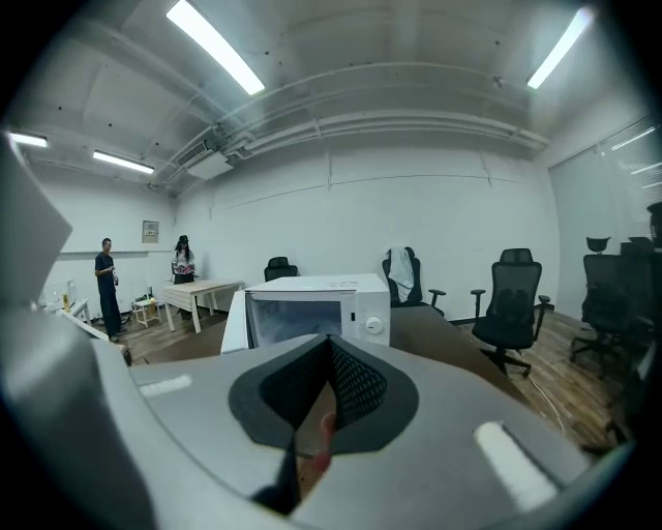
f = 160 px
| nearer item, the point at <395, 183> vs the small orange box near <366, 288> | Not in view |
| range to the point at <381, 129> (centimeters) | 161 |
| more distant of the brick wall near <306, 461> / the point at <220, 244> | Not in frame |
